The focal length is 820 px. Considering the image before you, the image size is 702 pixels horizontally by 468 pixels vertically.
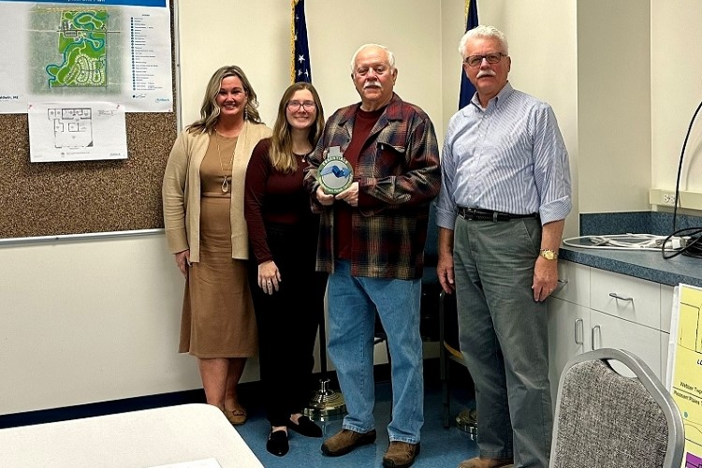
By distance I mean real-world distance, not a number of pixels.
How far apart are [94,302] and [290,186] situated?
3.86 ft

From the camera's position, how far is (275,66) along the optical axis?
406 cm

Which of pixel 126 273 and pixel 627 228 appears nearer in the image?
pixel 627 228

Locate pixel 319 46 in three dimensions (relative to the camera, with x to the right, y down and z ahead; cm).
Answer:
(-16, -95, 413)

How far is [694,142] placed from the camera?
3.07m

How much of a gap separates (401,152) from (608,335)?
1000mm

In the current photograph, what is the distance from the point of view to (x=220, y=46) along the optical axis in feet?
13.0

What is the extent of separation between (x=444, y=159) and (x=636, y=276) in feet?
2.95

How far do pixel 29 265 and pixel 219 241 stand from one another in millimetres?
892

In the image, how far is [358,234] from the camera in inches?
123

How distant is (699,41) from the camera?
3004 millimetres

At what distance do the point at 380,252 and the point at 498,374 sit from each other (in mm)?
646

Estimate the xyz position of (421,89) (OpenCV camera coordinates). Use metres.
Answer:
(0.38, -0.77, 4.37)

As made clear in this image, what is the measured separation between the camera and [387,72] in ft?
10.3

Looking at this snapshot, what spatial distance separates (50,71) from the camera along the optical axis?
12.1ft

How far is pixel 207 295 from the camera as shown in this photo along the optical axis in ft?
12.1

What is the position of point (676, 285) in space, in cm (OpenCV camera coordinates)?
(96, 15, 242)

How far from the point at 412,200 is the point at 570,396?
1.66 m

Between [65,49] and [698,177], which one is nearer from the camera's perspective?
[698,177]

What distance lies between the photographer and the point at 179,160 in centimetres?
370

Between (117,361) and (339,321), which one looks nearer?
(339,321)
